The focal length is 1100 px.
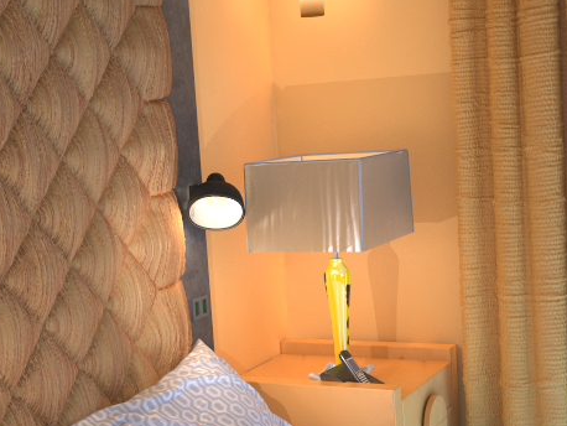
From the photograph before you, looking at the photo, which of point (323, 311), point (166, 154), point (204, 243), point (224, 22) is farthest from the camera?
point (323, 311)

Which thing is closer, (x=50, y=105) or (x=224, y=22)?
(x=50, y=105)

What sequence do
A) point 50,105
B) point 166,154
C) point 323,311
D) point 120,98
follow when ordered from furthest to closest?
point 323,311 → point 166,154 → point 120,98 → point 50,105

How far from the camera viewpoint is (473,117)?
3839 mm

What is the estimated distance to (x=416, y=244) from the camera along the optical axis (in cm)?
416

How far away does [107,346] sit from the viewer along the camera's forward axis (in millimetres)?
3129

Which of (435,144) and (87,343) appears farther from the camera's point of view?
(435,144)

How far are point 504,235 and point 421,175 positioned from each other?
0.47 meters

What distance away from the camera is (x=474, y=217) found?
3869 millimetres

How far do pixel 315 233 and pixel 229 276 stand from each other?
548 millimetres

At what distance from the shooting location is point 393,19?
13.5ft

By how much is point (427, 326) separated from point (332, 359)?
382mm

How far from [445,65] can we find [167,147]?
1.18 metres

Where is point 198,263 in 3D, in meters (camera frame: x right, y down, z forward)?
(-0.29, 0.17, 3.69)

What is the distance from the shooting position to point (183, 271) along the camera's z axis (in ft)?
11.7

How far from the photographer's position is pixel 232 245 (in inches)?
158

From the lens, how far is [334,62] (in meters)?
4.22

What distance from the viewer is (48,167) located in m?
2.90

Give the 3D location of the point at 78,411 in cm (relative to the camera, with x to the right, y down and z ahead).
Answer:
(-57, 55, 300)

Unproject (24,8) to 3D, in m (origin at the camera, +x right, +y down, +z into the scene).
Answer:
(-0.68, -0.54, 2.86)

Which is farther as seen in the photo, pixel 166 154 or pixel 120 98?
pixel 166 154

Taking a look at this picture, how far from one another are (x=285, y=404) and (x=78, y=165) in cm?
116

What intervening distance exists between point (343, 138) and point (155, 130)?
1066mm
